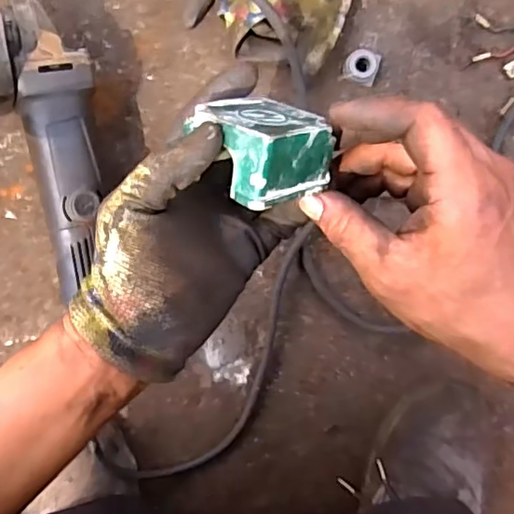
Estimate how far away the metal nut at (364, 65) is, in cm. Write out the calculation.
Edge pixels: (369, 49), (356, 83)
Actual size ≈ 3.2 cm
Size in the image = √((369 - 356)² + (83 - 49)²) = 36 px
Focal length ≈ 570 px
Distance from the camera = focal length · actual size / size in the image = 570 · 3.2 / 36 = 50.7 cm
